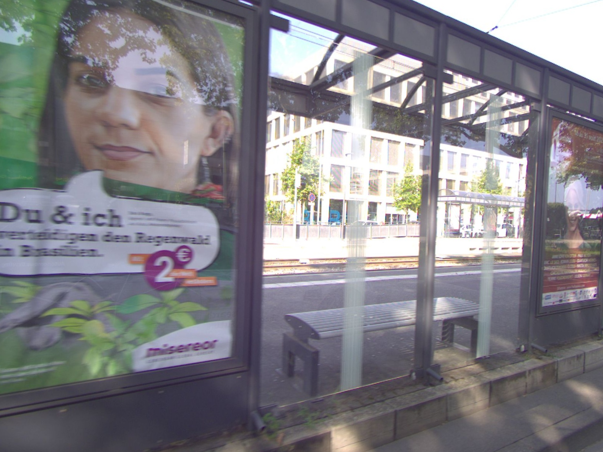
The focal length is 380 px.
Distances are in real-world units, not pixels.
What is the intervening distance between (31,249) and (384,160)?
46.4 m

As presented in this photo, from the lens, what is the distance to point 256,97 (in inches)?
79.2

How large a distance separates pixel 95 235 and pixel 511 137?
255 inches

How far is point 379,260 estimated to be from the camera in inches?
534

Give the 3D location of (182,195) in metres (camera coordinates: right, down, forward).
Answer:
(-0.59, -0.14, 1.87)

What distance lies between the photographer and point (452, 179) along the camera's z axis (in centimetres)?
5253

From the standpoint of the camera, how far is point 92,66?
1.70m

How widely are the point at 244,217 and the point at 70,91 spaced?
927 mm

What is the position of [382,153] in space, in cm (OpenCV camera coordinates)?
(983, -842, 4575)

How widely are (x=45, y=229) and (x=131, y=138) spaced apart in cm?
52

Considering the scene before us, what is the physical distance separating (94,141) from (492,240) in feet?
74.5

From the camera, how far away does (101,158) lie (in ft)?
5.64

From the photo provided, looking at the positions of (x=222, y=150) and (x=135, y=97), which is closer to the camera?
(x=135, y=97)

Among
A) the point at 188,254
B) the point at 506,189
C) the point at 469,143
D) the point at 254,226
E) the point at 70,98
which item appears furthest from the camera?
the point at 506,189

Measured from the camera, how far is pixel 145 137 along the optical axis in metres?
1.80

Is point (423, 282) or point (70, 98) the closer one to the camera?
point (70, 98)

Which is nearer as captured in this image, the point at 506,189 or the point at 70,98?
the point at 70,98

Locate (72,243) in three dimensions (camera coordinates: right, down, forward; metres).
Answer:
(-0.99, 0.07, 1.64)

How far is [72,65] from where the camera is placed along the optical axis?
1.61m

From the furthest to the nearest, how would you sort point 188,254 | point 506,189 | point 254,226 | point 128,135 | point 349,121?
point 506,189 > point 349,121 > point 254,226 > point 188,254 > point 128,135

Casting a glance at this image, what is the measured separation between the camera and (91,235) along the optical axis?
5.54 ft

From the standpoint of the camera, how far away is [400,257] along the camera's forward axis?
14.1 metres

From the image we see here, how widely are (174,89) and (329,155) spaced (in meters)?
40.8
